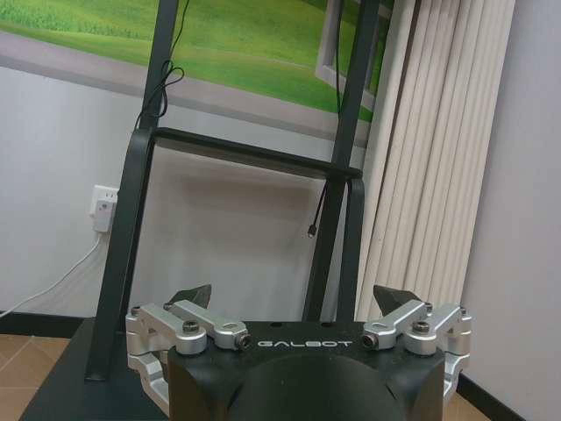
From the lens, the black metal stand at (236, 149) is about 71 centimetres away.
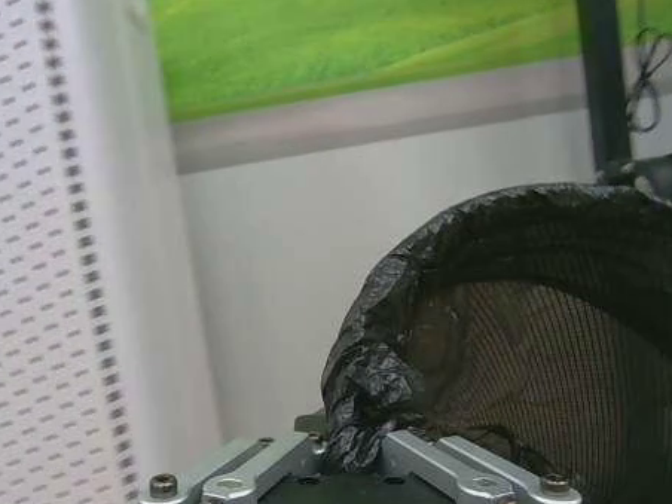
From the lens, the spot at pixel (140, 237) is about 50 centimetres away.
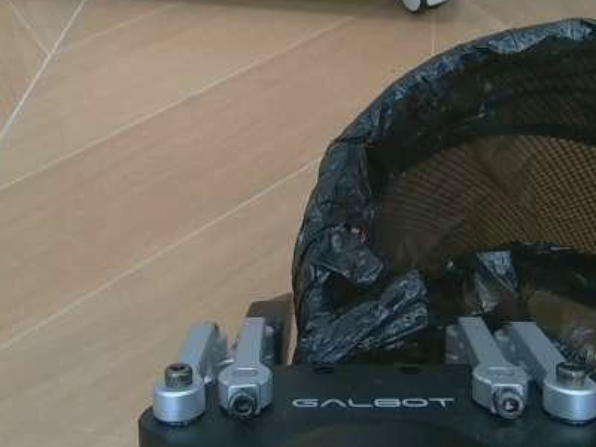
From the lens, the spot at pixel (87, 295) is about 45 centimetres away.
